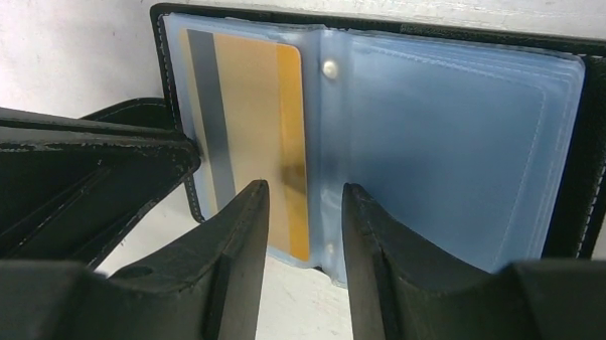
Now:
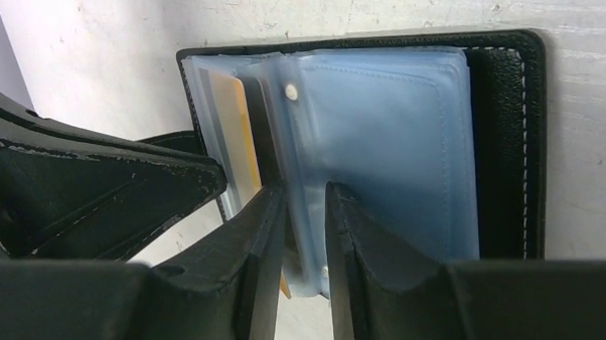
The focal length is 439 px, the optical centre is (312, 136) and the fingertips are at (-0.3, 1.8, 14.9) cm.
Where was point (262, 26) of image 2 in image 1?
out of view
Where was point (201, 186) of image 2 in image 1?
[176, 165]
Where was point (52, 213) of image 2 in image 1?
[6, 218]
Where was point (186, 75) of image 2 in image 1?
[166, 34]
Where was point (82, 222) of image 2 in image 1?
[47, 224]
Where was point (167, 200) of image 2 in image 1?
[139, 186]
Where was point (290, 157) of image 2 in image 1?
[315, 141]
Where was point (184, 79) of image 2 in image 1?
[159, 39]
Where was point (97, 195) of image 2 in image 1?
[59, 190]
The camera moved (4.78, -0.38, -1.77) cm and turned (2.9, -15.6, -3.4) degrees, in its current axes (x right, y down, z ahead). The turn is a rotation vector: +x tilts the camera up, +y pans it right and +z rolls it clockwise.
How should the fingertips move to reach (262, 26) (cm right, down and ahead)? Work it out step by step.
In image 1: out of view, so can't triangulate
Depth by eye ≈ 15.5 cm
Right of the camera = (x - centre x) × depth / focal length = (262 - 312) × 15.5 / 439 = -1.8 cm
Down from the camera = (y - centre y) × depth / focal length = (26 - 136) × 15.5 / 439 = -3.9 cm
Offset = (right, down, depth) - fingertips = (-1.8, -3.9, 15.5) - (-0.3, 1.8, 14.9) = (-1.5, -5.7, 0.6) cm
Between the fingers? no
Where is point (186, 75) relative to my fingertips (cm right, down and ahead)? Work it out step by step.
In image 1: (166, 34)
Lens distortion: small
With the camera's turn undone = (166, 34) rotated by (-2.9, 15.6, 3.4) degrees = (297, 57)
Disparity in x = 297 - 186 = 111 px
Pixels from centre = 297 - 312 = -15 px
Depth = (focal length × move right - pixels from centre × move ahead) / disparity = (439 × 4.78 - (-15) × (-1.77)) / 111 = (2098.42 - 26.55) / 111 = 2071.87 / 111 = 18.7 cm
Right of the camera = (x - centre x) × depth / focal length = (186 - 312) × 18.7 / 439 = -5.4 cm
Down from the camera = (y - centre y) × depth / focal length = (75 - 136) × 18.7 / 439 = -2.6 cm
Offset = (right, down, depth) - fingertips = (-5.4, -2.6, 18.7) - (-0.3, 1.8, 14.9) = (-5.1, -4.4, 3.8) cm
Between the fingers? no
